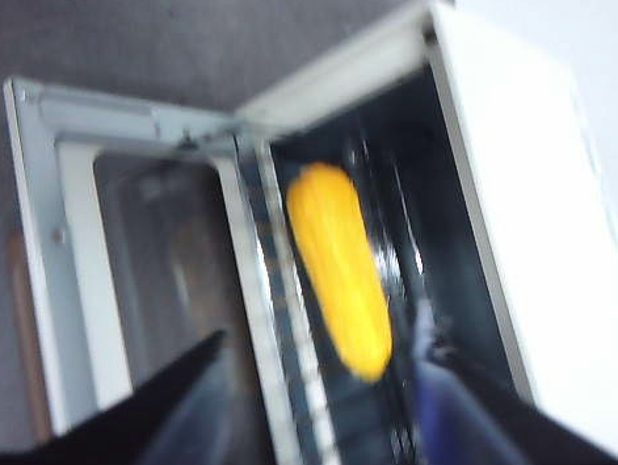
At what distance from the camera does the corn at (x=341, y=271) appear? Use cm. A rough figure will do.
36
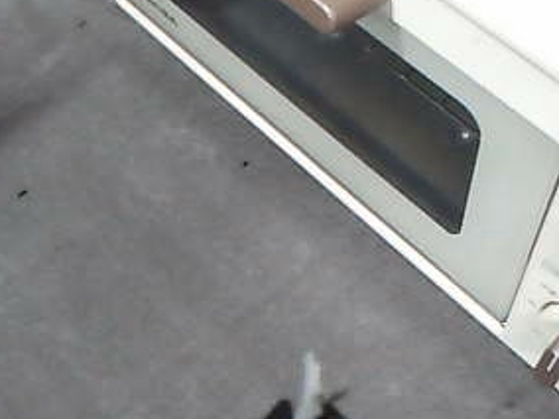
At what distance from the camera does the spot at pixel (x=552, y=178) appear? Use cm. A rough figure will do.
29
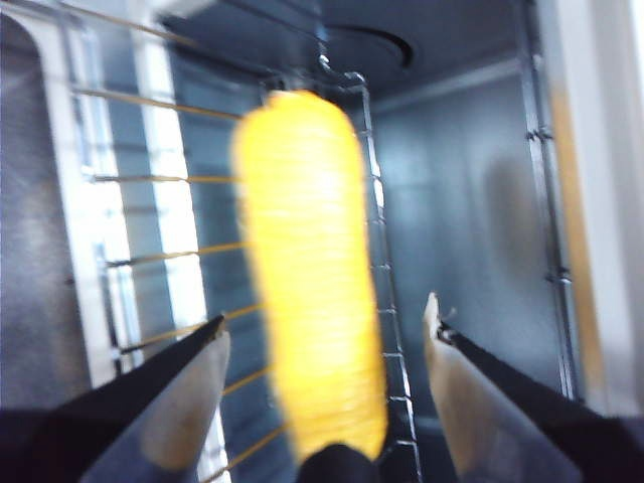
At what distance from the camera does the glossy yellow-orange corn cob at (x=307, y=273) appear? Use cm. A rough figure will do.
14
